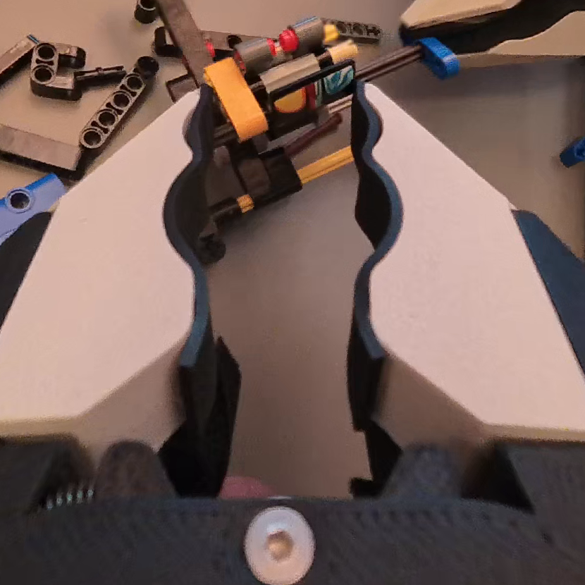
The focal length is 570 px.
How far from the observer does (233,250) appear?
7.24 inches

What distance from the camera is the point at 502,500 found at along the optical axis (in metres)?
0.07

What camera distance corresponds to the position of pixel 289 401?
18.3 cm

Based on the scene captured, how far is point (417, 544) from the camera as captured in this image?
2.22 inches

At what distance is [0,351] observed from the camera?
0.07 m

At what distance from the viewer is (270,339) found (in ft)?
0.60

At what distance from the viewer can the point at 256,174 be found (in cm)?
15.6
